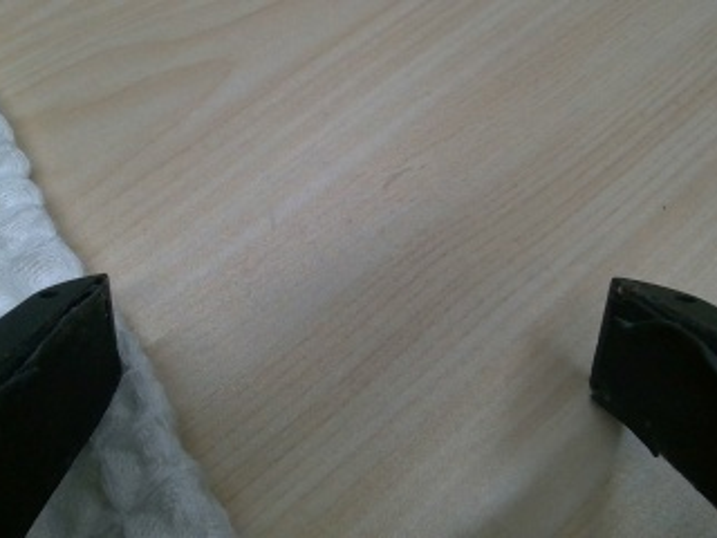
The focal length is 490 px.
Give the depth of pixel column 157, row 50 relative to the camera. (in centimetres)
13.6 cm
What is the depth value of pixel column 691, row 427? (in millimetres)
72 mm
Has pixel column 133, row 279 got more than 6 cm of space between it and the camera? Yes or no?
yes
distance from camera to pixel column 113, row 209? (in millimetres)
112 mm
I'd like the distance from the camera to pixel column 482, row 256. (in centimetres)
11.4 cm
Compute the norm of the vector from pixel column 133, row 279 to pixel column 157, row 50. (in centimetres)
7.4 cm
